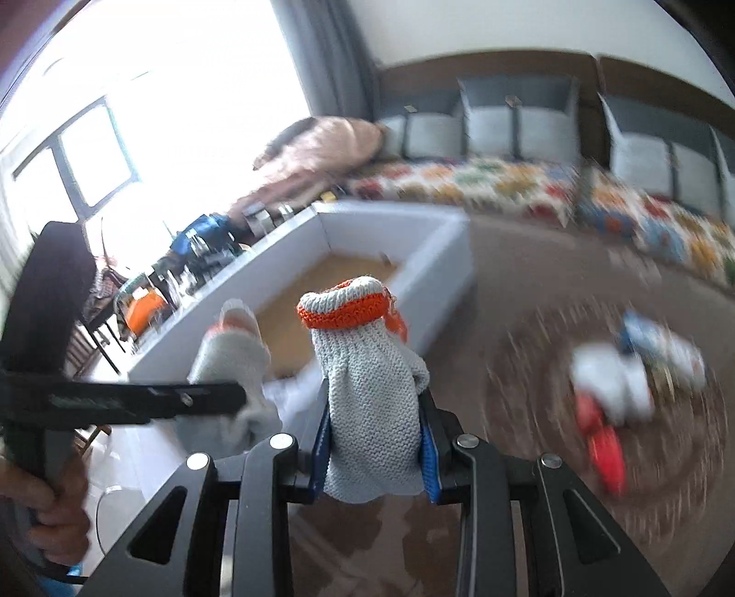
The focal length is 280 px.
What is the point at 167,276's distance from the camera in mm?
709

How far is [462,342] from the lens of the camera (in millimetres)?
328

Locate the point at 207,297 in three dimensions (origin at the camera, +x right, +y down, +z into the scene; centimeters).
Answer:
(-26.5, -2.9, 40.2)

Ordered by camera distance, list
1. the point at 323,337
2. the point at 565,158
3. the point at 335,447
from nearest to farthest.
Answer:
1. the point at 335,447
2. the point at 323,337
3. the point at 565,158

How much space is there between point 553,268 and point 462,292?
16.2 centimetres

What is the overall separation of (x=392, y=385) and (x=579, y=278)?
0.40 meters

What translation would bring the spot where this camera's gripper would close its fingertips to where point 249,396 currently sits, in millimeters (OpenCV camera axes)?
(-76, 13, 26)

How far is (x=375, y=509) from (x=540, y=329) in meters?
0.28

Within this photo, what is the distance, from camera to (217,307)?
1.374 ft

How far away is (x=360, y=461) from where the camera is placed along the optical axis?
0.09m

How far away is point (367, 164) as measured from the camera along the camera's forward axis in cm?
140.5

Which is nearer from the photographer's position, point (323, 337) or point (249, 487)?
point (249, 487)

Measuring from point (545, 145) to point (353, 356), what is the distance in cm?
126.9

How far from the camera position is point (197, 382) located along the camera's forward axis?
133 millimetres

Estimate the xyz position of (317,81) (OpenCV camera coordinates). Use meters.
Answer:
(-0.334, -1.427, 1.268)

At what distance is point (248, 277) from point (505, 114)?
1.22 meters

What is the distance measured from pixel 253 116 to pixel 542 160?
1.67 meters

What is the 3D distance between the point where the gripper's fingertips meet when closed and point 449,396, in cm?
17.9

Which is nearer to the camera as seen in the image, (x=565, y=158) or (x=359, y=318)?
(x=359, y=318)

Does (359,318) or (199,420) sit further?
(199,420)

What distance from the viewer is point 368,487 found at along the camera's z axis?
0.303ft

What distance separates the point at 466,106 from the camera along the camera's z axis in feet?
3.37

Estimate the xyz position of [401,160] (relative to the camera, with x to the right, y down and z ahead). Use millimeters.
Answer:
(152, -800, 1301)

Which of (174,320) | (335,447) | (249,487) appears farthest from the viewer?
(174,320)

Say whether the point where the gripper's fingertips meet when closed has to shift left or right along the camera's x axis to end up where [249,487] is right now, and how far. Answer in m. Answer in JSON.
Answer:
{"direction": "left", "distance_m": 0.031}

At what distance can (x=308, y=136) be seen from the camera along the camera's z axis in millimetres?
1249

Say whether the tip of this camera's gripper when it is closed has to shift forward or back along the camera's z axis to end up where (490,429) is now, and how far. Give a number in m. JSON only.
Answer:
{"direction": "forward", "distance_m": 0.112}
